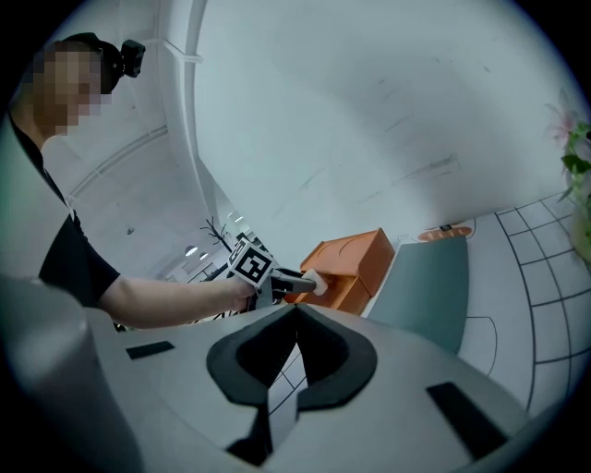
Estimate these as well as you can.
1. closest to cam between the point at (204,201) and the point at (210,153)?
the point at (210,153)
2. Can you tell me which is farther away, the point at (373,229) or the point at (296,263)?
the point at (296,263)
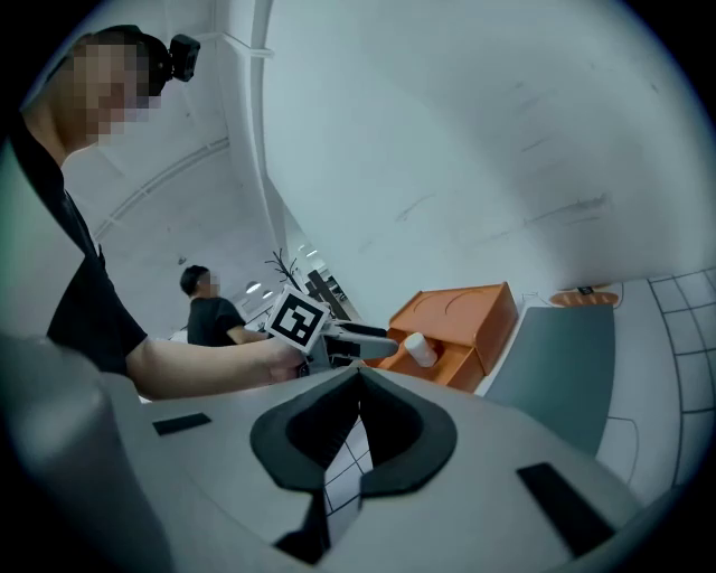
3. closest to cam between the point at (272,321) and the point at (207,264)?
the point at (272,321)
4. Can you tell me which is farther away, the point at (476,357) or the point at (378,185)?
the point at (378,185)
